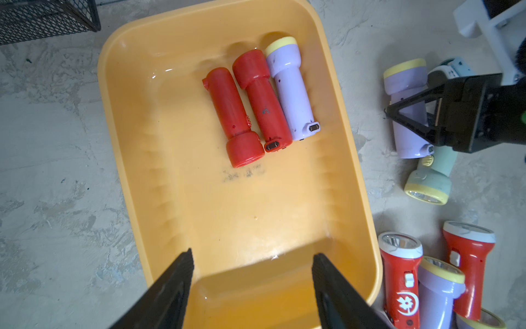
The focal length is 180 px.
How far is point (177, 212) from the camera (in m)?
0.257
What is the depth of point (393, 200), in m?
0.277
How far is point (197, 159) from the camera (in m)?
0.261
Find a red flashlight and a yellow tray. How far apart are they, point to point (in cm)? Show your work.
Red flashlight: pixel (249, 67), depth ~ 22.8 cm
Yellow tray: pixel (254, 217), depth ~ 26.3 cm
Difference in the image plane ~ 18.4 cm
Depth difference = 26.3 - 22.8 = 3.5 cm
Distance = sqrt(difference in the image plane**2 + depth difference**2) = sqrt(18.4**2 + 3.5**2) = 18.7 cm
